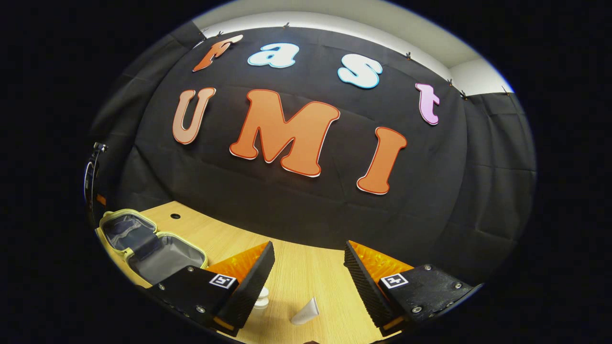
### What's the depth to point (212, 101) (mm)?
498

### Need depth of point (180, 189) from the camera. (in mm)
587

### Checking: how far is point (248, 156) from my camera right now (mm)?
549

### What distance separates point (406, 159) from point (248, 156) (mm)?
660

